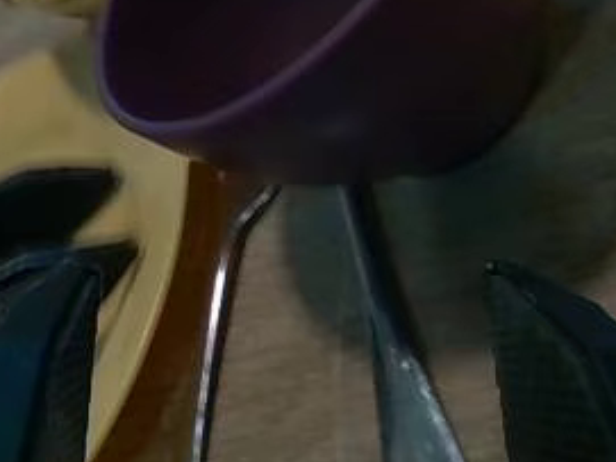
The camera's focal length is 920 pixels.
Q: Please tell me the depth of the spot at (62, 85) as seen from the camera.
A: ~34.6 cm.
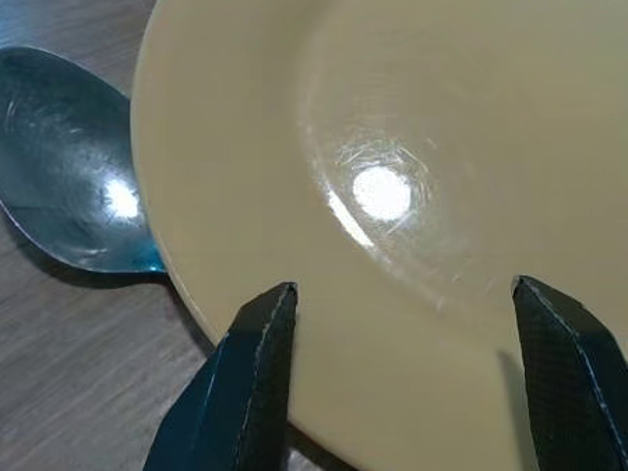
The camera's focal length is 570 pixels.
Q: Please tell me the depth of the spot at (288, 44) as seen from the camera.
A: ~14.6 cm.
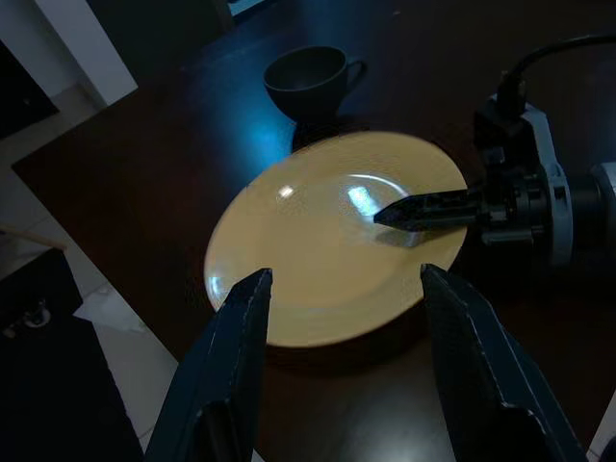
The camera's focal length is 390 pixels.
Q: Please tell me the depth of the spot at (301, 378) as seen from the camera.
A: ~27.2 cm.
